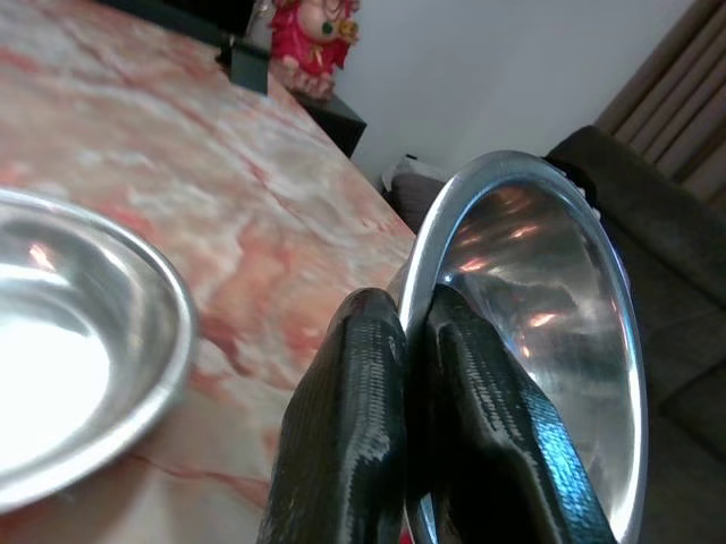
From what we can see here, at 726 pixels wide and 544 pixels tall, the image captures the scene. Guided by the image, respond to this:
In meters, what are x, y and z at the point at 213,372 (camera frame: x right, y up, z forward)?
(-0.093, -0.060, 0.277)

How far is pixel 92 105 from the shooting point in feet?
1.562

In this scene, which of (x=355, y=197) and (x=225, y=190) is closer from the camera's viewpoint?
(x=225, y=190)

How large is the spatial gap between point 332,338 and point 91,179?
38.4cm

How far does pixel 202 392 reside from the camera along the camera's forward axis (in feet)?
0.861

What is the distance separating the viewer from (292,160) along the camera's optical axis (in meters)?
0.606

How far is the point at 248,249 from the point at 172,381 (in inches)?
7.97

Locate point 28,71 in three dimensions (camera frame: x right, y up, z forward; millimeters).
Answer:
(-350, 207, 472)

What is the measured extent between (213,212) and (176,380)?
239mm

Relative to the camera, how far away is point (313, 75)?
1.625m

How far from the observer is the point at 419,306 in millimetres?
88

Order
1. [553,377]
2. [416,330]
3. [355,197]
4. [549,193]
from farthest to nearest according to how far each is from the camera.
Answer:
1. [355,197]
2. [553,377]
3. [549,193]
4. [416,330]

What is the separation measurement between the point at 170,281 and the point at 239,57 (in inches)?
24.83

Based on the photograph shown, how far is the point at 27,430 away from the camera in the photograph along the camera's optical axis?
0.657ft

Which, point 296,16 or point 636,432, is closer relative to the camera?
point 636,432

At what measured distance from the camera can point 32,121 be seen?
1.314 ft

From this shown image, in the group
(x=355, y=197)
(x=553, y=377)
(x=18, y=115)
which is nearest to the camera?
(x=553, y=377)

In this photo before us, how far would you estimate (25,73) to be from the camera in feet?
1.528

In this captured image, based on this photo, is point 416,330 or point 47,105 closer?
point 416,330

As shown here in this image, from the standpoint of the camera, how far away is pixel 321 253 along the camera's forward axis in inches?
17.77

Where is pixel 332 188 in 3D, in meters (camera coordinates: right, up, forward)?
(-0.045, 0.108, 0.594)

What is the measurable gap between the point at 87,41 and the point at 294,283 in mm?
496

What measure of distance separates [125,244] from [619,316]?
248 mm
